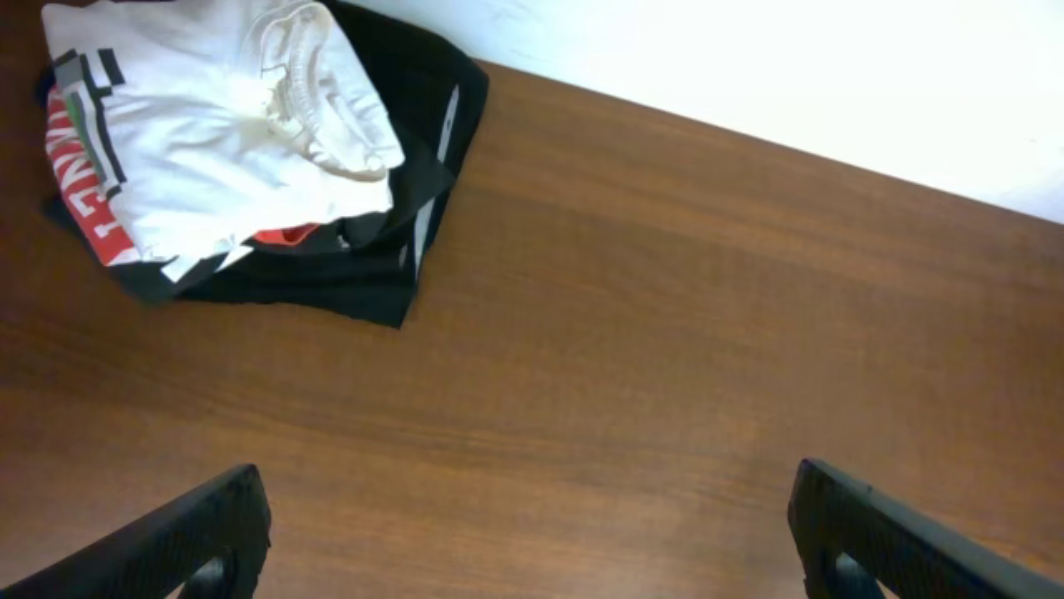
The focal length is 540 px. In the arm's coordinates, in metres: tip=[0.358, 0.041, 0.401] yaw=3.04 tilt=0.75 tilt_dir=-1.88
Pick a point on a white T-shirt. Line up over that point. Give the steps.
White T-shirt: at (230, 115)
Spot straight below the gripper: (442, 458)
Offset right in the image: about -0.178 m
Offset up in the image: about 0.247 m
Image right, in the arm's axes = (cos(yaw), sin(yaw)) = (cos(3.04), sin(3.04)) = (-0.995, 0.101)
Image up, in the arm's axes = (-sin(yaw), cos(yaw)) = (-0.101, -0.995)
Move = offset right * image right + offset up * image up = -0.178 * (-0.995, 0.101) + 0.247 * (-0.101, -0.995) = (0.152, -0.264) m
Target = tip + move = (0.358, 0.041) + (0.152, -0.264) = (0.510, -0.223) m
Distance to move = sqrt(0.152^2 + (-0.264)^2) = 0.305 m
Lined up before the move (within 0.02 m)? 0.305 >= 0.02, so no
